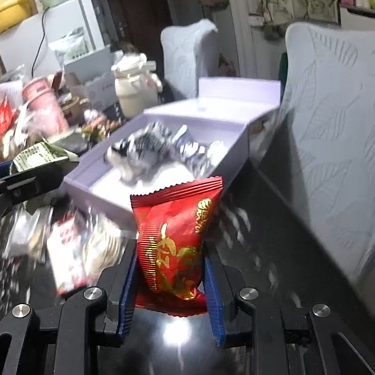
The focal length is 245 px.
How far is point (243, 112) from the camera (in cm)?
43.3
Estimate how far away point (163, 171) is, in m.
0.406
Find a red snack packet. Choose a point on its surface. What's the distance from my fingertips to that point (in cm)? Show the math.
Where the fingertips would meet: pixel (173, 249), depth ≈ 12.9 cm
Red snack packet: pixel (175, 233), depth ≈ 10.5 cm
Ahead = object depth - fingertip depth = 10.5 - 12.9 = -2.4 cm
Right of the fingertips ≈ 0.1 cm
Down from the fingertips ≈ -1.4 cm
Distance = √(ahead² + right² + down²) = √((-2.4)² + 0.1² + (-1.4)²) = 2.8 cm
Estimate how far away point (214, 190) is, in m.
0.114
